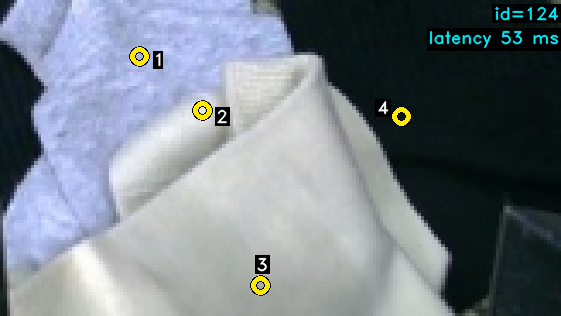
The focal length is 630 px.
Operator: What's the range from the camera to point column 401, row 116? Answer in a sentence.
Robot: Point column 401, row 116 lies at roughly 18.2 centimetres from the camera.
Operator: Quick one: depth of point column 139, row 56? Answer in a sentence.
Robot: From the viewpoint of this photo, point column 139, row 56 is 16.9 centimetres away.
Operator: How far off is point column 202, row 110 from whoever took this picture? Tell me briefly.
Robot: The depth of point column 202, row 110 is 15.4 centimetres.
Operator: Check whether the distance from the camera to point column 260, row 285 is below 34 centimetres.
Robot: yes
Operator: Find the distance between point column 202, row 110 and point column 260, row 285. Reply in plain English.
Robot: Straight-line distance, point column 202, row 110 to point column 260, row 285: 4.5 centimetres.
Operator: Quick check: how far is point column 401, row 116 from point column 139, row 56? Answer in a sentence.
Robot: In the real scene, point column 401, row 116 and point column 139, row 56 are separated by 7.5 centimetres, point to point.
